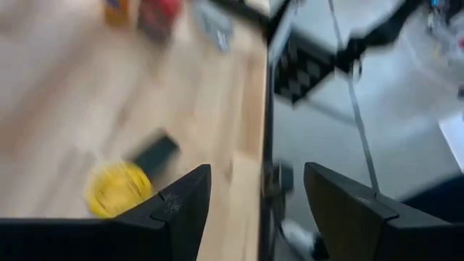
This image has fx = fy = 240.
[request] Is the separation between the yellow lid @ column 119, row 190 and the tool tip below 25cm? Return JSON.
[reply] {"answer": true}
